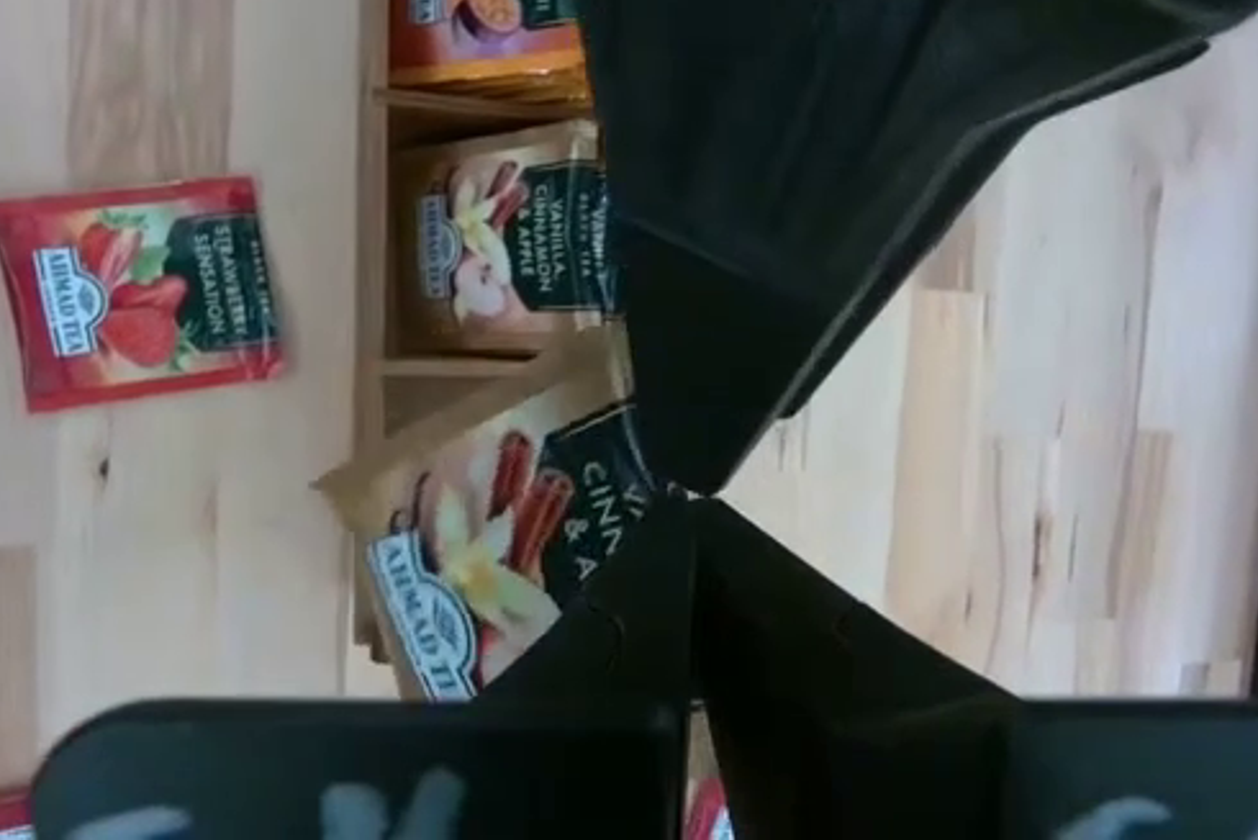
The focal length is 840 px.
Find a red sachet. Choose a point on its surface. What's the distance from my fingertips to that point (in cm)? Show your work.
Where the fingertips would meet: pixel (688, 524), depth: about 10.9 cm
Red sachet: pixel (134, 265), depth: about 25.8 cm
Forward = object depth - fingertip depth = 25.8 - 10.9 = 14.9 cm
Right of the fingertips: about -15.8 cm
Down from the fingertips: about -5.5 cm
Straight-line distance = sqrt(forward^2 + right^2 + down^2) = sqrt(14.9^2 + (-15.8)^2 + (-5.5)^2) = 22.4 cm
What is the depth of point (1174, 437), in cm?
39.3
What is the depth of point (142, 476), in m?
0.268
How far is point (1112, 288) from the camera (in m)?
0.375
